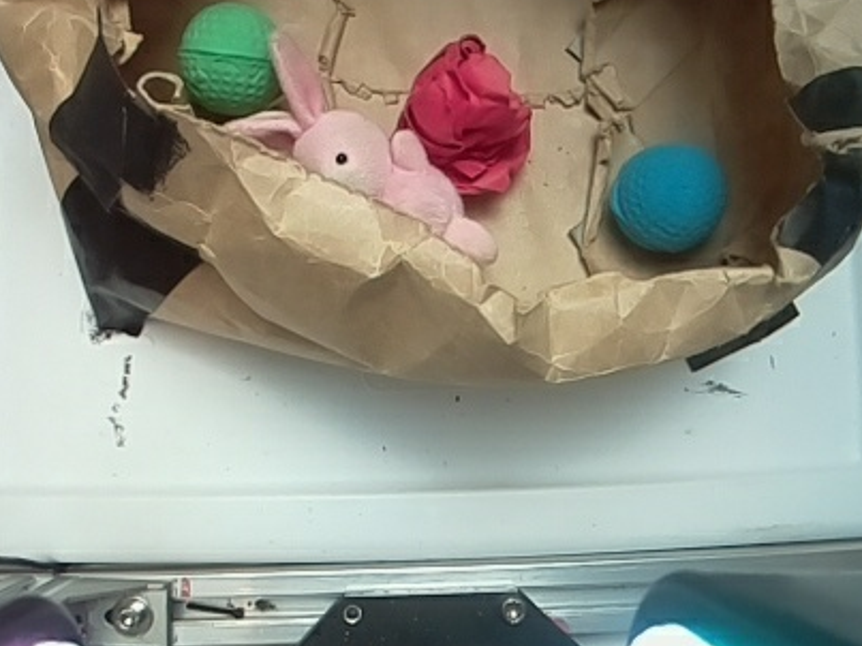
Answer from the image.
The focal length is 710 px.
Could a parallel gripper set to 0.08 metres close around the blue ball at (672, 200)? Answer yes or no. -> Yes
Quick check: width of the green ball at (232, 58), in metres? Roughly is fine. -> 0.04
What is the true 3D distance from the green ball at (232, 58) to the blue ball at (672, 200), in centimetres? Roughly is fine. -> 17
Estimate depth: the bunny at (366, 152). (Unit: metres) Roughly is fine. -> 0.25
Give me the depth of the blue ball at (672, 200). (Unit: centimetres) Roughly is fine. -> 25
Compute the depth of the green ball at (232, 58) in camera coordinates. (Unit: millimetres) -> 260
